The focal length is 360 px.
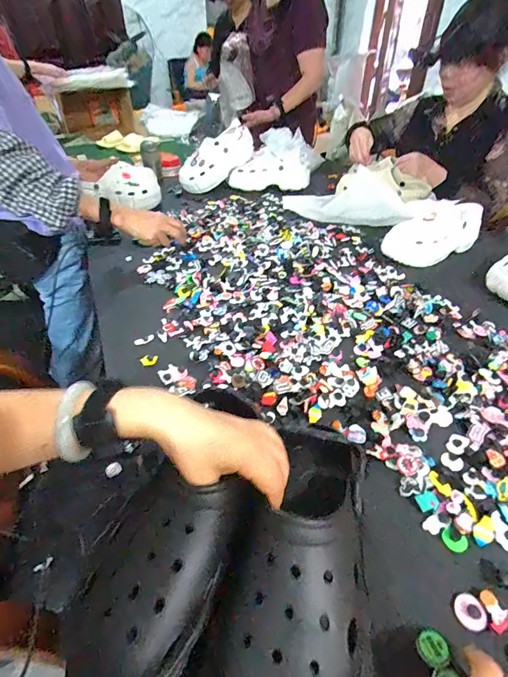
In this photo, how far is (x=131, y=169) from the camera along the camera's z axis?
1092mm

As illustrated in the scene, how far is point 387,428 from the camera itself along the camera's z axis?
19.00 inches

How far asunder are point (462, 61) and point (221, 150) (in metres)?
0.723

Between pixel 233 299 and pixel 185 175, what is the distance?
2.065 ft

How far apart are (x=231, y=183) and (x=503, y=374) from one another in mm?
956

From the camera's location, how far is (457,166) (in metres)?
1.134

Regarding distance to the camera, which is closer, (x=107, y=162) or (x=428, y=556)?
(x=428, y=556)

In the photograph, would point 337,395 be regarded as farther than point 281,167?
No

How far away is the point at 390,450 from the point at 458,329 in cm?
30.9

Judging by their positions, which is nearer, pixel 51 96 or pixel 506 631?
pixel 506 631

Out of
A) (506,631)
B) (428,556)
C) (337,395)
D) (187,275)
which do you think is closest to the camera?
(506,631)

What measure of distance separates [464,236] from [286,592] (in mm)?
843

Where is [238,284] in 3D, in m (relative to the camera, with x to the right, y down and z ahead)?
(-0.031, -0.111, 0.742)

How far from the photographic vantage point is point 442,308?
69.4cm

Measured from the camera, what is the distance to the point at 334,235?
0.948 metres

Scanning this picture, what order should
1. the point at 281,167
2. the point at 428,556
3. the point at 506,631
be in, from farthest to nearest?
the point at 281,167 > the point at 428,556 > the point at 506,631

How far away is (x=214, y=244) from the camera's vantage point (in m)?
0.889

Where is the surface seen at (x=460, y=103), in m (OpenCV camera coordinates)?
(0.617, -0.703, 1.084)

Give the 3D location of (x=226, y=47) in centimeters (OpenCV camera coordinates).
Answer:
(-11.6, -121.8, 151.4)

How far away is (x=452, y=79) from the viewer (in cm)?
105.4

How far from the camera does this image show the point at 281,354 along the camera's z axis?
0.592 meters

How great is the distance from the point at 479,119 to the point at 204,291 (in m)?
1.029

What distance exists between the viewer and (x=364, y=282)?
74.7cm
